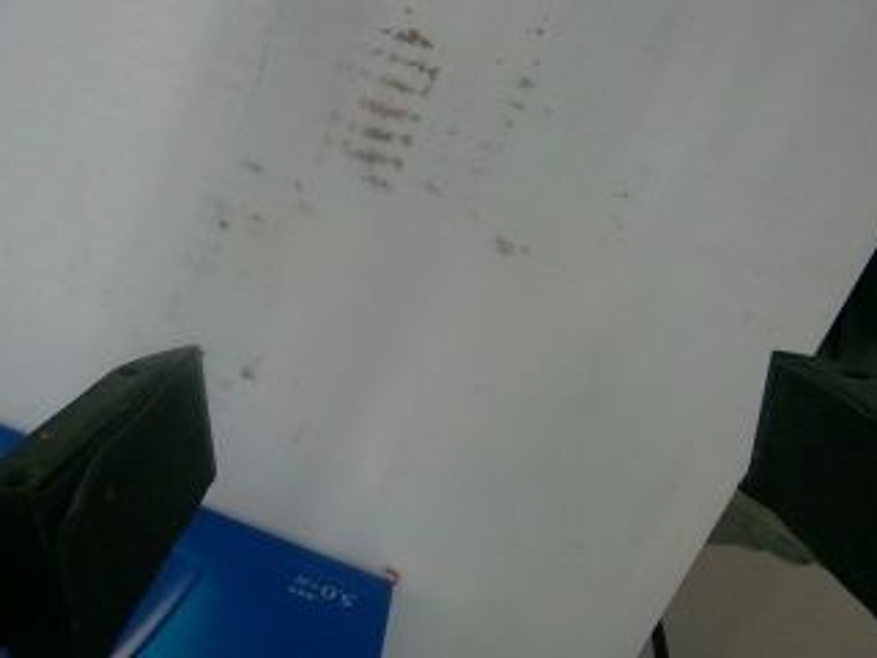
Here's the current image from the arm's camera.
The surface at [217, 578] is 49 millimeters above the table.
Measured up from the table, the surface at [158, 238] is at 0 millimeters.
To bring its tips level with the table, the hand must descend 180 millimeters.
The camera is 289 millimeters above the table.
